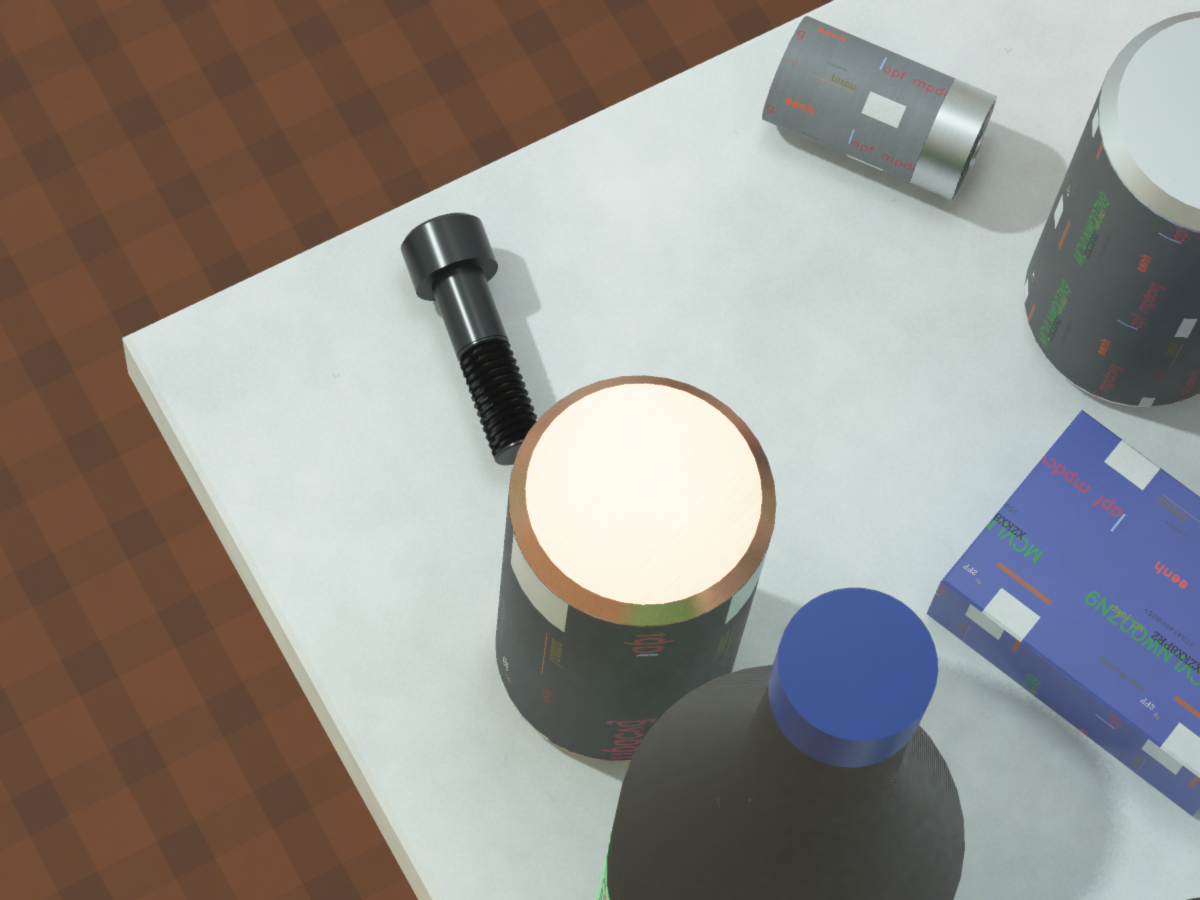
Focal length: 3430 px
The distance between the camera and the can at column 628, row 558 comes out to 32.8 inches.
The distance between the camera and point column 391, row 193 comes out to 74.4 inches.
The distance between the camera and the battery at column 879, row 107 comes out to 38.8 inches.
